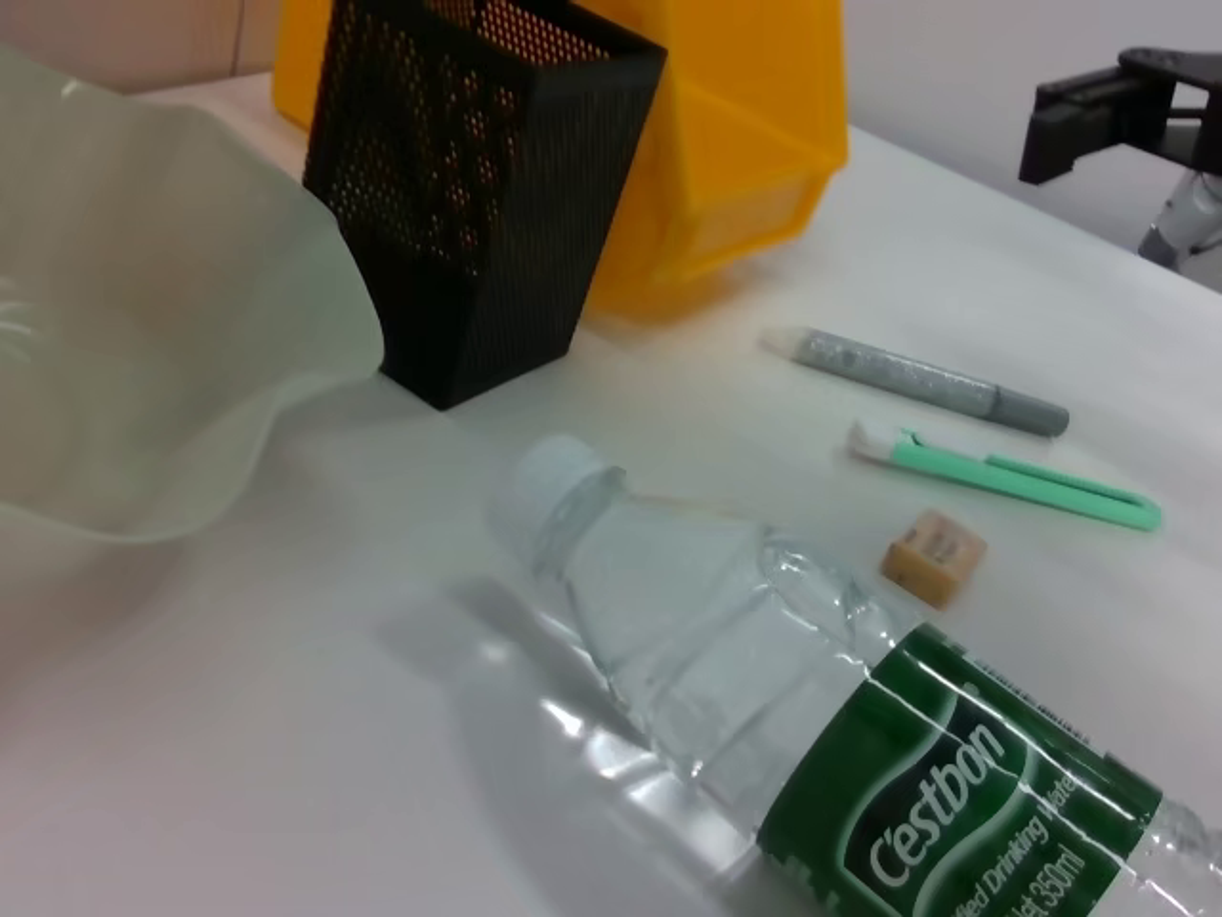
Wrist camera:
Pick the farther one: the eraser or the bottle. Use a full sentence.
Measured from the camera, the farther of the eraser and the bottle is the eraser.

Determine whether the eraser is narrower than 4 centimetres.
yep

